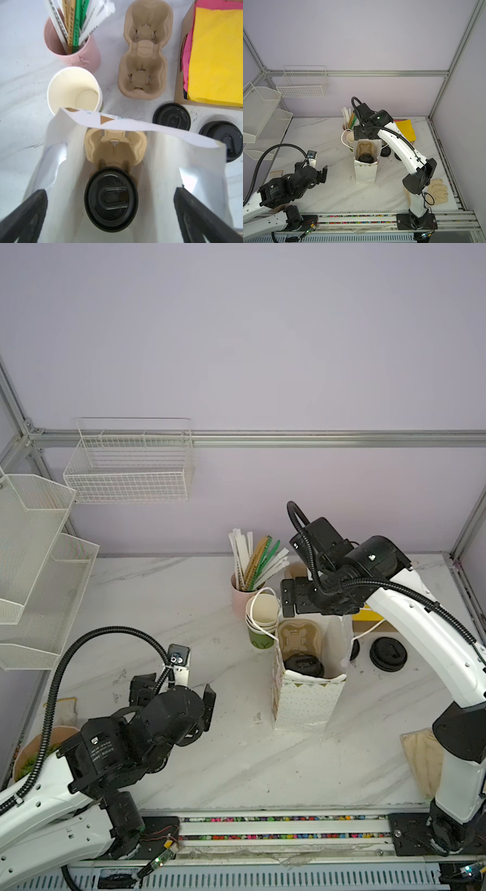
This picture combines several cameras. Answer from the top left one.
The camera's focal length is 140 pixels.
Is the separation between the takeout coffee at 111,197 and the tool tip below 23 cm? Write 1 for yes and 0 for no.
1

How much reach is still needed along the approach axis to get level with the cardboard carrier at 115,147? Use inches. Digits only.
6.5

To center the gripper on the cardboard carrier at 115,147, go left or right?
right

